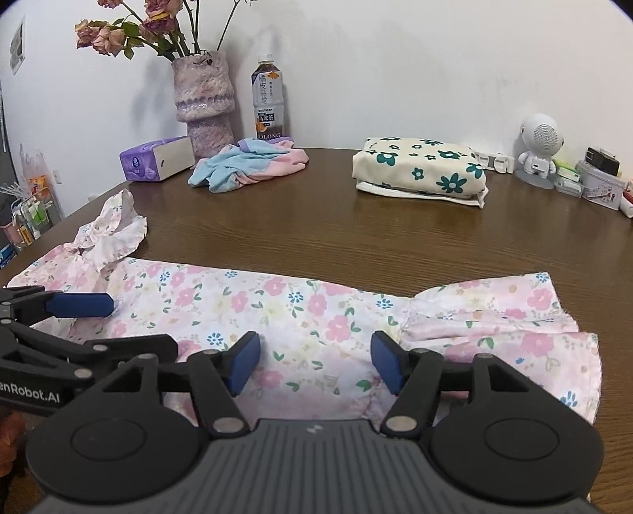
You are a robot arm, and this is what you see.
farther one between the tissue box @ (156, 158) and the wooden table @ (356, 241): the tissue box
the floral garment @ (277, 312) depth value: 18.0 centimetres
pixel (166, 235) depth estimate: 30.4 centimetres
